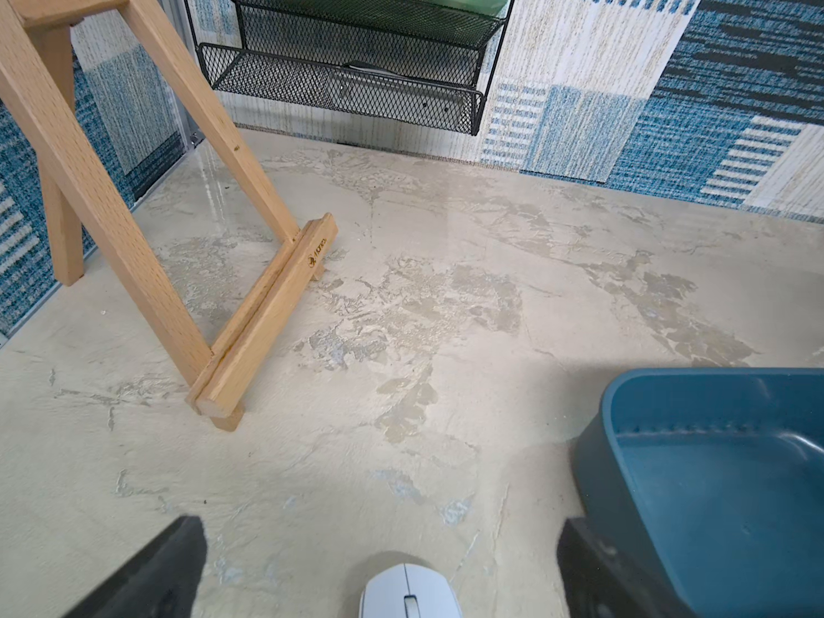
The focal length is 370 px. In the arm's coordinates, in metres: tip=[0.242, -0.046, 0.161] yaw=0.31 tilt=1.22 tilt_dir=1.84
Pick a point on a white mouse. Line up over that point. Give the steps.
White mouse: pixel (409, 616)
Spot straight below the gripper: (357, 611)
Gap right in the picture ≈ 0.026 m
Gap up in the picture ≈ -0.002 m
Picture right, in the arm's axes = (cos(yaw), sin(yaw)) = (cos(0.31), sin(0.31)) = (0.952, 0.305)
Picture up, in the arm's axes = (-sin(yaw), cos(yaw)) = (-0.305, 0.952)
Move = gap right × picture right + gap up × picture up = 0.026 × (0.952, 0.305) + (-0.002) × (-0.305, 0.952) = (0.025, 0.006) m
Target = tip + move = (0.242, -0.046) + (0.025, 0.006) = (0.267, -0.040) m
Distance to move = √(0.025² + 0.006²) = 0.026 m
Lined up already (within 0.02 m)? 0.026 ≥ 0.02, so no
